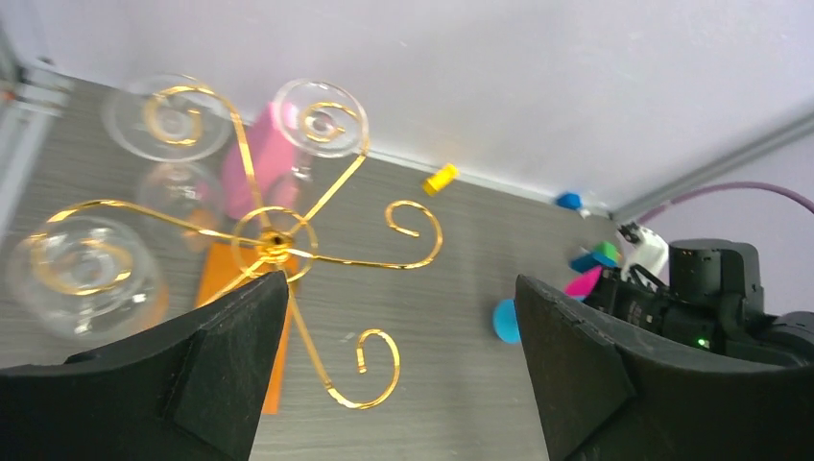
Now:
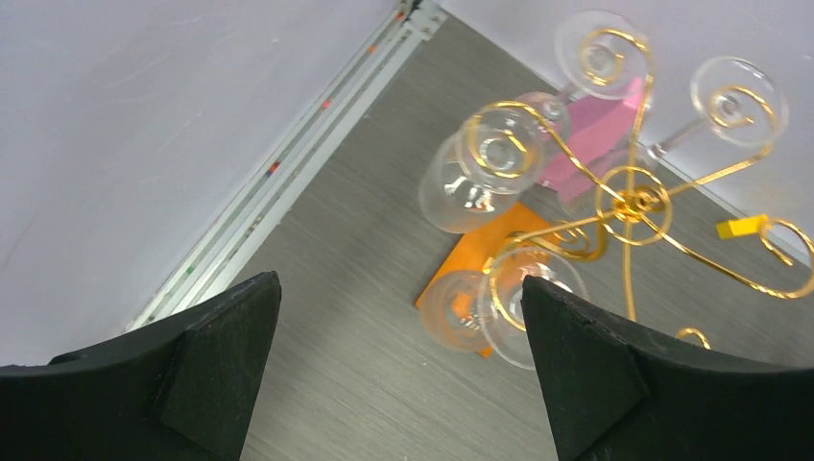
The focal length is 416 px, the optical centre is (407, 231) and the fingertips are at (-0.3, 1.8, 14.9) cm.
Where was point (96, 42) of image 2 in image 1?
out of view
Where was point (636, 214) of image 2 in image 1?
[282, 252]
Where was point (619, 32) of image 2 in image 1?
[173, 89]
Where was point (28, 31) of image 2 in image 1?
out of view
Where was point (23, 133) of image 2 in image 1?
out of view
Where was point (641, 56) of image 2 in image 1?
[216, 100]
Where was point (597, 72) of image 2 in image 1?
[176, 137]
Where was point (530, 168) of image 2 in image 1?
[135, 266]
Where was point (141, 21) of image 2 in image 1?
out of view
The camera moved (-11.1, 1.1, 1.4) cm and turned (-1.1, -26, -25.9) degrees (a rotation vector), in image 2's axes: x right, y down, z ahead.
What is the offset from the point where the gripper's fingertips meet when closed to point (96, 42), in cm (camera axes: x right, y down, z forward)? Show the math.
In image 1: out of view, so can't triangulate
Depth ≈ 25.8 cm
Right of the camera ≈ -19.5 cm
Down from the camera ≈ -11.9 cm
From the fingertips = (right, down, depth) - fingertips = (-19.5, -11.9, 25.8) - (-0.3, 1.8, 14.9) = (-19.2, -13.7, 10.9) cm
Is that point where the fingertips would close? no
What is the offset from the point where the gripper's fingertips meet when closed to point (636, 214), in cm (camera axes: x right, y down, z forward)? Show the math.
In image 1: (282, 252)
Lens distortion: small
Without the rotation = (282, 252) rotated by (1.1, 26, 25.9) degrees = (474, 230)
Disparity in x = 474 - 636 = -162 px
Pixels from centre = 474 - 407 = 67 px
Depth = (focal length · move right - pixels from centre · move ahead) / disparity = (416 · (-11.1) - 67 · 1.4) / (-162) = (-4617.6 - 93.8) / (-162) = -4711.4 / (-162) = 29.1 cm
Right of the camera ≈ 16.2 cm
Down from the camera ≈ -1.2 cm
From the fingertips = (right, down, depth) - fingertips = (16.2, -1.2, 29.1) - (-0.3, 1.8, 14.9) = (16.5, -3.0, 14.2) cm
Is that point where the fingertips would close? no
